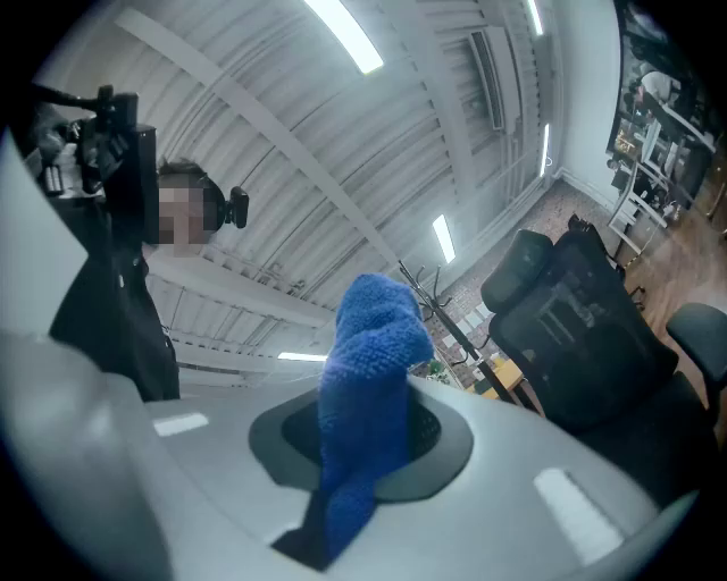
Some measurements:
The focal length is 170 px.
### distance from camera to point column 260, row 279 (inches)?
~78in.

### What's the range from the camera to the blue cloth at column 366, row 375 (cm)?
~6cm.

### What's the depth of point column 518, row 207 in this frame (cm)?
~244cm.

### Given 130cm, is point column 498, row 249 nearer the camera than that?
No.

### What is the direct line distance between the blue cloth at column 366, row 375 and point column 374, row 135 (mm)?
~2006mm.

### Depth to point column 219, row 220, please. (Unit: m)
~0.30m.

